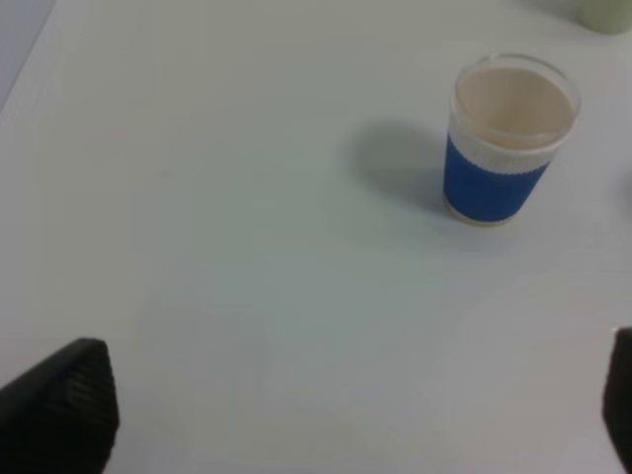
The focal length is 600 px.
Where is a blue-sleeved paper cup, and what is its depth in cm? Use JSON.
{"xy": [506, 148], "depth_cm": 32.3}
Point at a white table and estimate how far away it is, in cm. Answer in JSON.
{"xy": [247, 247], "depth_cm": 38.6}
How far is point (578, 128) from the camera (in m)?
0.448
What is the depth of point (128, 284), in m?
0.366
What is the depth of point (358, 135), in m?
0.448
